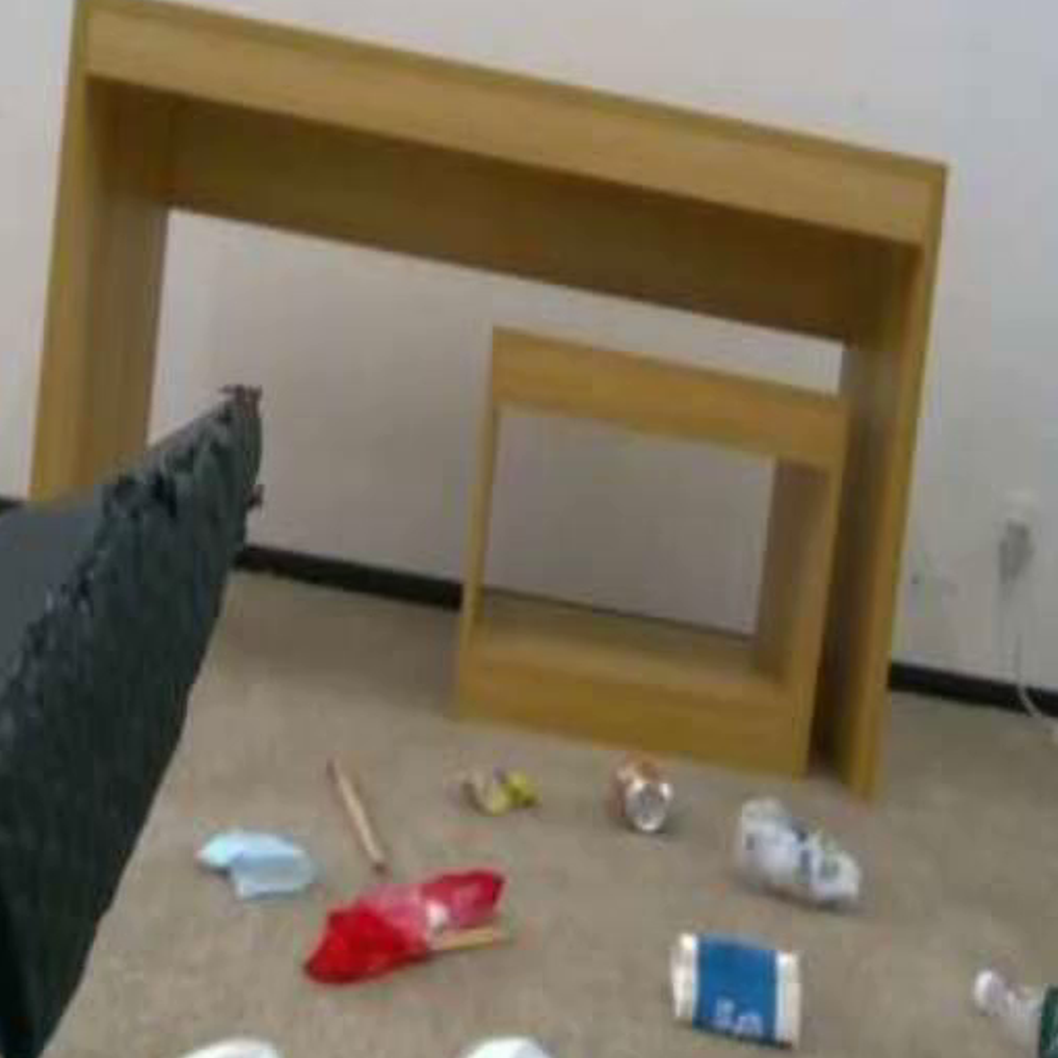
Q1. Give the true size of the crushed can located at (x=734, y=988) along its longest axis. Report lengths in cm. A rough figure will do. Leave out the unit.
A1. 12

